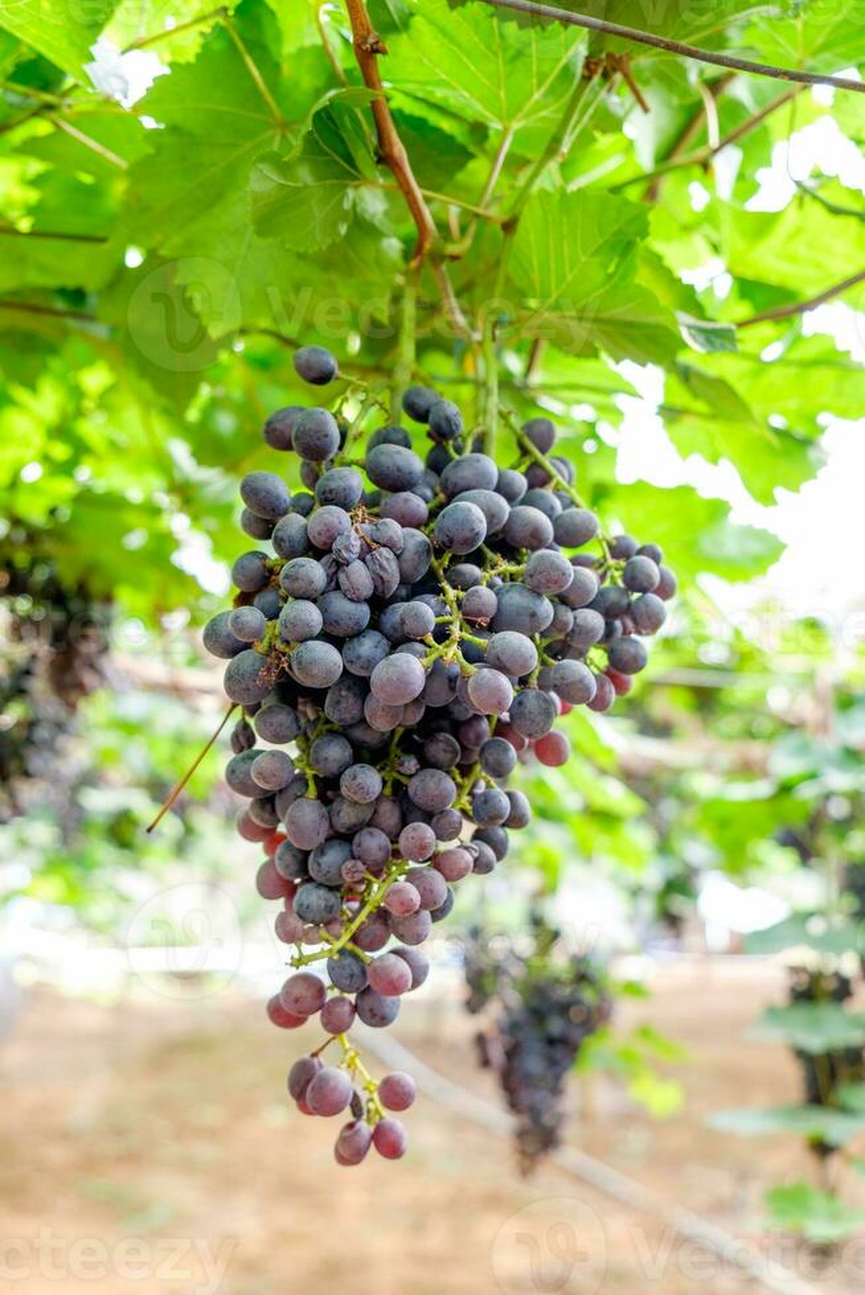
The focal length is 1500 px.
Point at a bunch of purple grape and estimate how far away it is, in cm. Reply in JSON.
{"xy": [402, 691], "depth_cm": 45.3}
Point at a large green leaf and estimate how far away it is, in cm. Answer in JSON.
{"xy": [589, 279], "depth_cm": 55.4}
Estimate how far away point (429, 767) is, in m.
0.49
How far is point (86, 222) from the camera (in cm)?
71.2
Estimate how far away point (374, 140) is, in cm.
54.2
